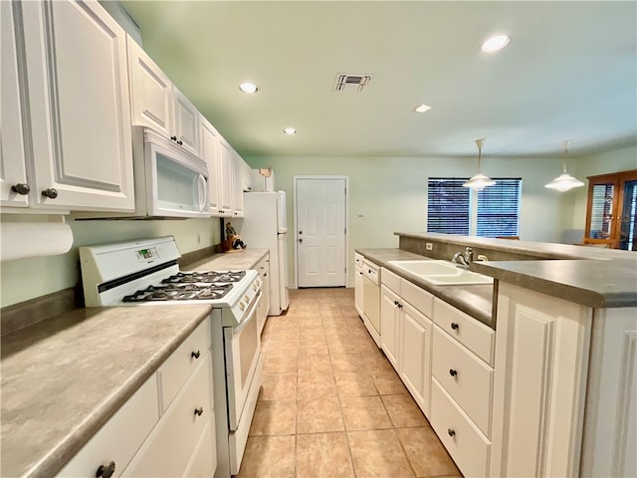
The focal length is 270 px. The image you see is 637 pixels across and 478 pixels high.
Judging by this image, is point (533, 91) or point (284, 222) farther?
point (284, 222)

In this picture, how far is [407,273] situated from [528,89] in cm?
205

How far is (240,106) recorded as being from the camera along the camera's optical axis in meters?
2.61

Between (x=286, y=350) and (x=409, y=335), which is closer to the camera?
(x=409, y=335)

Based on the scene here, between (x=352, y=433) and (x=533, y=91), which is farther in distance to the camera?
(x=533, y=91)

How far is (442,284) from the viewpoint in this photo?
4.88ft

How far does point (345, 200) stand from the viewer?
486 cm

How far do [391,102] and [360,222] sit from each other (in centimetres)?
260

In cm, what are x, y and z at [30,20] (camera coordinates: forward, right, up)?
(72, -78, 59)

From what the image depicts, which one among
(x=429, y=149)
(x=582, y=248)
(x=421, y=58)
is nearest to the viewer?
(x=582, y=248)

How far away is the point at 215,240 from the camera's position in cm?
324

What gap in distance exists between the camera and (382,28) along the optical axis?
1.55 meters

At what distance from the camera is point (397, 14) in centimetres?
145

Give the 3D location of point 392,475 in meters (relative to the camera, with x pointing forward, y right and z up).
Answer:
(1.33, 0.37, -1.19)

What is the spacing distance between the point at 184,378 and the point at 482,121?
148 inches

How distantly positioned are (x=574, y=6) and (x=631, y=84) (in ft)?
5.12

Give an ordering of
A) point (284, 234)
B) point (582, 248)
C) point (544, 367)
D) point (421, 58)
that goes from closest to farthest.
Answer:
1. point (544, 367)
2. point (582, 248)
3. point (421, 58)
4. point (284, 234)

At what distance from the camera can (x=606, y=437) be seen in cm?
67

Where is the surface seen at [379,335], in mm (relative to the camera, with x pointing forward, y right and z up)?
(2465, 568, -891)

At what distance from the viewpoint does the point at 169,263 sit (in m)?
1.81

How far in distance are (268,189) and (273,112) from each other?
133cm

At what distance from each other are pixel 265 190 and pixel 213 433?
3157mm

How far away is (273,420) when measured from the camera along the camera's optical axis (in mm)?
1688
